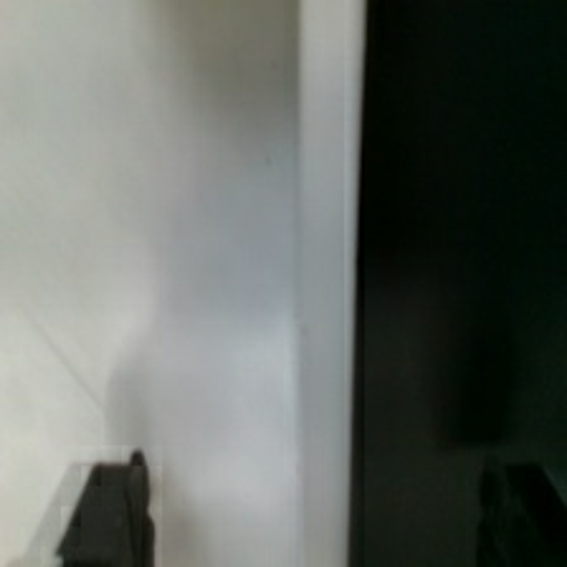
Which is closer: the surface at (6, 39), the surface at (16, 482)?
the surface at (6, 39)
Give me the depth of the surface at (11, 535). Answer in inches.
approx. 4.0 inches
Camera distance of the surface at (3, 401)? Answer in inches.
approx. 3.7 inches
how far between the surface at (6, 39) and the surface at (11, 535)
Answer in inches.
approx. 2.8 inches
Measure the surface at (16, 482) to the surface at (3, 401), straight line. Answer in inches.
approx. 0.5 inches
